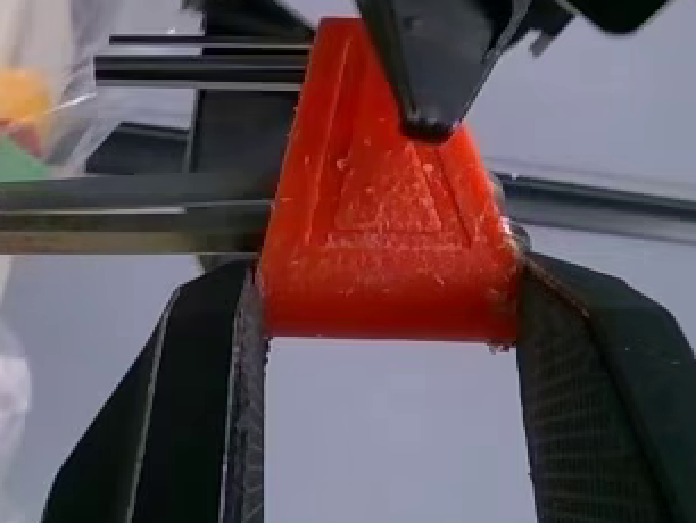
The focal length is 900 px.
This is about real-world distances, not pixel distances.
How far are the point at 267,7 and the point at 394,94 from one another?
84mm

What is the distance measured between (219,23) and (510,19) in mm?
87

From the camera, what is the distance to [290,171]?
0.104m

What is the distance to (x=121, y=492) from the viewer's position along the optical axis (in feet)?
0.209

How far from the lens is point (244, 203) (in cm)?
11.4

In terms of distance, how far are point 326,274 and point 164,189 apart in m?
0.031

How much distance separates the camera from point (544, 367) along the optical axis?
8.9 cm

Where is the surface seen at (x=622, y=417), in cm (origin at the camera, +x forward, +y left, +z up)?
(7.1, -2.0, -1.2)

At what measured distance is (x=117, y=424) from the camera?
0.069m

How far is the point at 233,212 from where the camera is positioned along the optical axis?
0.375 ft

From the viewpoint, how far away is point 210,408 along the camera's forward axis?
69 millimetres

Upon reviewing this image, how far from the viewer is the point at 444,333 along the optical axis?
98 millimetres

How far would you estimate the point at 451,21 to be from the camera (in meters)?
0.100

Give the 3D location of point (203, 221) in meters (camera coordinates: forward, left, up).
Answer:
(0.114, 0.019, 0.005)

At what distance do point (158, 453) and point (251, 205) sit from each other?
0.053 m

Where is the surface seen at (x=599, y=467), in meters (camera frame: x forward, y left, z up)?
(0.074, -0.020, -0.016)
